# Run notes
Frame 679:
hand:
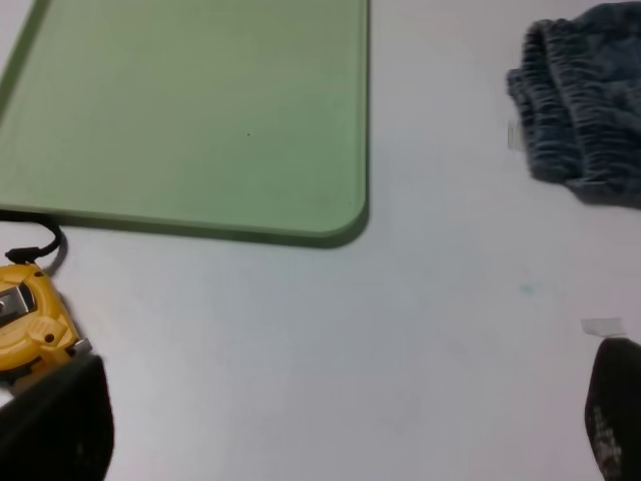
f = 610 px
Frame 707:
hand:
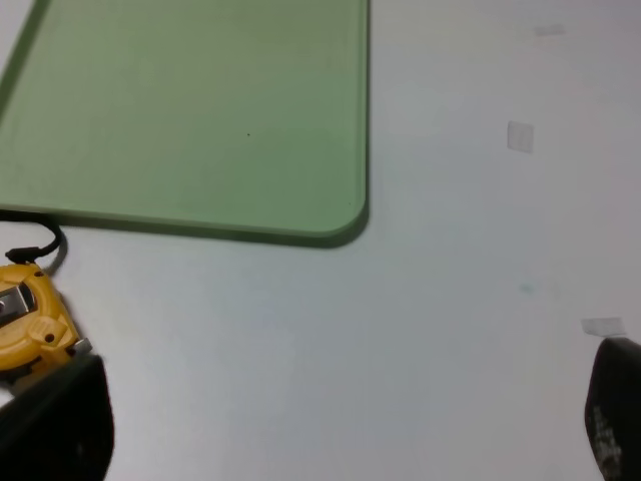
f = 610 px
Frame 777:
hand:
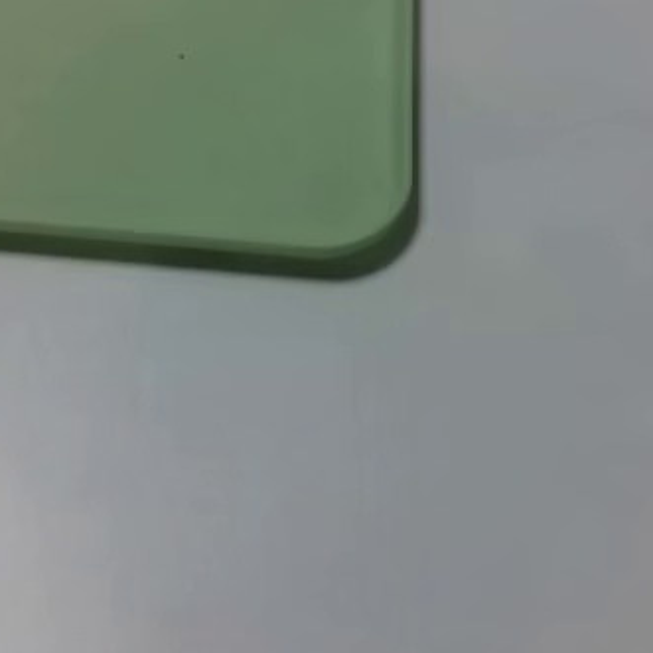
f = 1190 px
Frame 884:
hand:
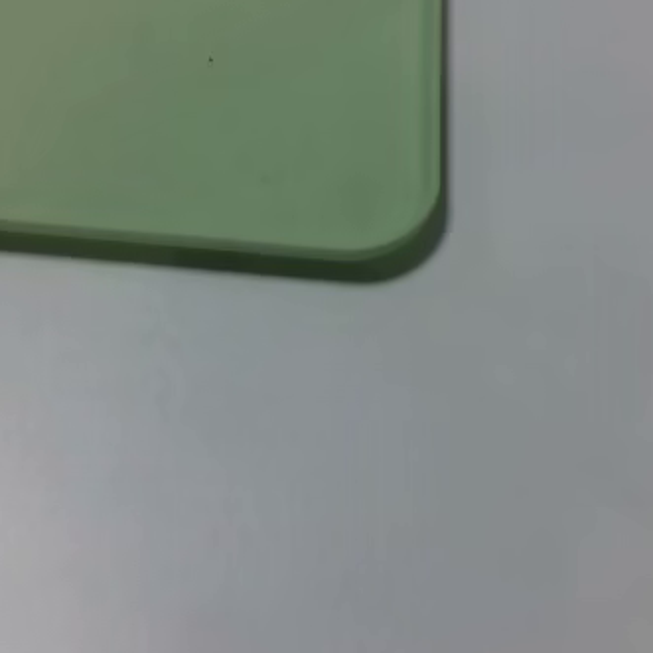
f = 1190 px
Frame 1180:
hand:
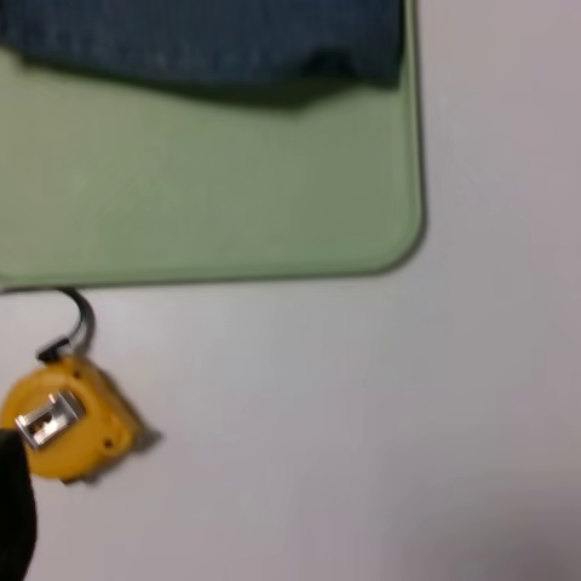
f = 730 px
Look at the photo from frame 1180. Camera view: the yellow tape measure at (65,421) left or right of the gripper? Going by the photo, left.
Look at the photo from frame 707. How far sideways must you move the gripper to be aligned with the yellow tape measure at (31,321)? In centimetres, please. About 16.5 cm left.
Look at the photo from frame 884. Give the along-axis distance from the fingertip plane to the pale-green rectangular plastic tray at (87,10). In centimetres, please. Estimated 36.7 cm.
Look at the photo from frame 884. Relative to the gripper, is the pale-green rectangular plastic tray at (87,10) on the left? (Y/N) Y
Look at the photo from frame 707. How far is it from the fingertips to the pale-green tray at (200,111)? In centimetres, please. 37.7 cm away.
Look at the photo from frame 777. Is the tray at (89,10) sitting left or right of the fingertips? Should be left.
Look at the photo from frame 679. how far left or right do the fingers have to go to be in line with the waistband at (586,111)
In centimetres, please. 19.0 cm right.
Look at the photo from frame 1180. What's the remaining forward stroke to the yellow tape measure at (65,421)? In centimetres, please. Estimated 23.1 cm.
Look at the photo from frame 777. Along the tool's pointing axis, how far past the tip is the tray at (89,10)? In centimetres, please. It's 36.4 cm.
